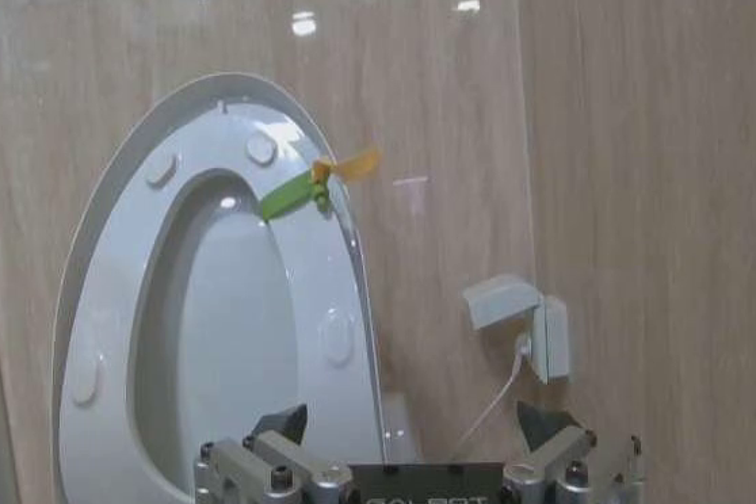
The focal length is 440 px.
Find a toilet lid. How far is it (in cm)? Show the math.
Pixel: (207, 316)
Edges: (54, 336), (366, 298)
Apparent size = √((366 - 54)² + (336 - 298)²) = 314 px
Physical size ≈ 38.0 cm
Distance = focal length · physical size / apparent size = 440 · 38.0 / 314 = 53.2 cm
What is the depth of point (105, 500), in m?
0.51
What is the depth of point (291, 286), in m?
0.52
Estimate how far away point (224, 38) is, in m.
0.82
